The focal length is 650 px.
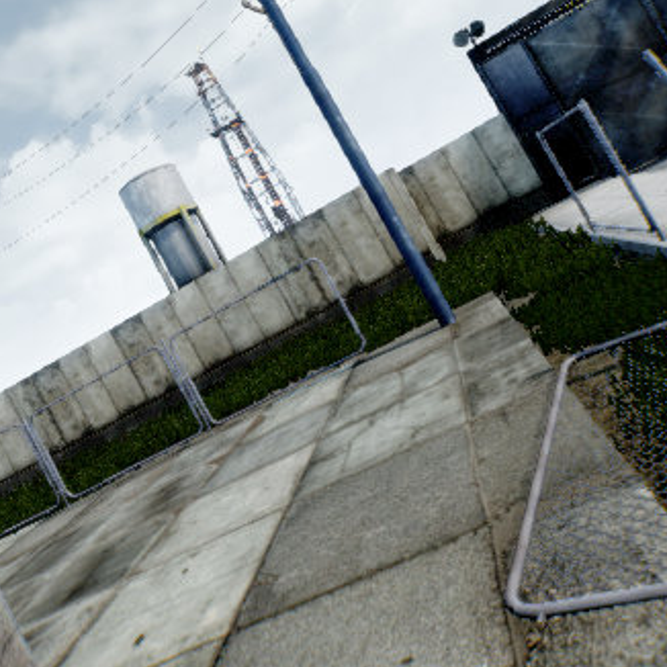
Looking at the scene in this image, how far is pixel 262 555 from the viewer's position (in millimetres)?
5845

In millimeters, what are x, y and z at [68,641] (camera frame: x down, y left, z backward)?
(2839, 2508, -6311)

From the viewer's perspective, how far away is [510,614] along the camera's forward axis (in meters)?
3.44

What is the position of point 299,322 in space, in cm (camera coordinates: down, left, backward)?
(-47, 119, -2158)

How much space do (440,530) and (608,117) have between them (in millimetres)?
21404

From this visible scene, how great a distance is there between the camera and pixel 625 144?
22.4 meters

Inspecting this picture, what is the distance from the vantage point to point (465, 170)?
2311cm

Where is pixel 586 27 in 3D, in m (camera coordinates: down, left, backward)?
(-10.39, -8.44, -21.78)

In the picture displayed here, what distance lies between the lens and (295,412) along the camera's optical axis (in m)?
11.3

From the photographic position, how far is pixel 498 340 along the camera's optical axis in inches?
343

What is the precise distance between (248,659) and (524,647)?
189 cm

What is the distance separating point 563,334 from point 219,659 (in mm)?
4969

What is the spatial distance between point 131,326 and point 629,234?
54.3 ft

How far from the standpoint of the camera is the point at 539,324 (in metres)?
9.02

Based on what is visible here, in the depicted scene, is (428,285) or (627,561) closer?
(627,561)

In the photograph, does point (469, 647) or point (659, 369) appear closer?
point (469, 647)

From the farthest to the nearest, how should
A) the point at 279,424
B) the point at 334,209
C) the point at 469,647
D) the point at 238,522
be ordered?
the point at 334,209 > the point at 279,424 > the point at 238,522 > the point at 469,647

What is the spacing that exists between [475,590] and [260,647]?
1488 millimetres

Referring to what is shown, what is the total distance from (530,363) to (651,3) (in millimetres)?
20047

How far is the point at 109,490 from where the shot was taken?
45.2 feet

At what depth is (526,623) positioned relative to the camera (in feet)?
10.9

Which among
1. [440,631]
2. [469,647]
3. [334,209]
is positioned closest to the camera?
[469,647]

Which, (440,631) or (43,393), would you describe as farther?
(43,393)
